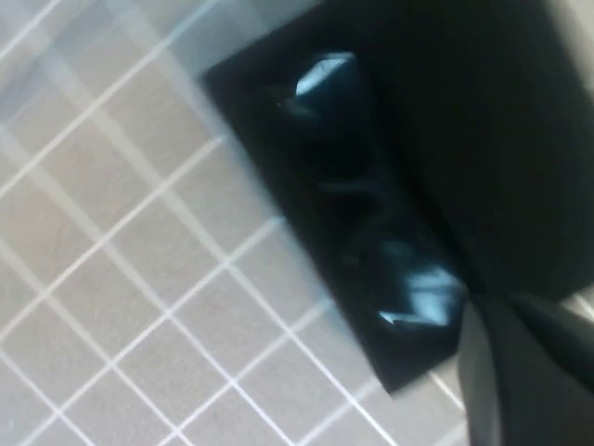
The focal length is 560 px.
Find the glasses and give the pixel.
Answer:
(365, 186)

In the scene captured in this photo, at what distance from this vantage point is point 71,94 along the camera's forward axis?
26.8 centimetres

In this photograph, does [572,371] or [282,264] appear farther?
[282,264]

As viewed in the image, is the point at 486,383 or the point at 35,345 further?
the point at 35,345

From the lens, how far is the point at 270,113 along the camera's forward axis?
9.76 inches

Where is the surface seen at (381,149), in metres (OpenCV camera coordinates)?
(0.040, -0.034, 0.239)

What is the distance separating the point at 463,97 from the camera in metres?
0.231

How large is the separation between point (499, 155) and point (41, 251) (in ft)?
0.721

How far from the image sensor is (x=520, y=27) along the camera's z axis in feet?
0.749

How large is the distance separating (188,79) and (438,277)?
147mm

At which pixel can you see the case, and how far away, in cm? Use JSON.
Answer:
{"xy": [243, 105], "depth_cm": 25.4}

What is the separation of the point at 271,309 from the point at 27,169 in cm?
13.8

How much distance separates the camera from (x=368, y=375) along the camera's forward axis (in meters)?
0.285

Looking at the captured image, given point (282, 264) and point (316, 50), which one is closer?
point (316, 50)

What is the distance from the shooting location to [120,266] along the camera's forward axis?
28.0 cm

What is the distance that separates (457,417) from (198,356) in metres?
0.136

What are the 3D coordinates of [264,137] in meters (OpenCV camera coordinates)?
(-0.011, -0.042, 0.254)

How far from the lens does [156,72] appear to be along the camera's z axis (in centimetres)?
26.5

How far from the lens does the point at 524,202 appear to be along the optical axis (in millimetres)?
234
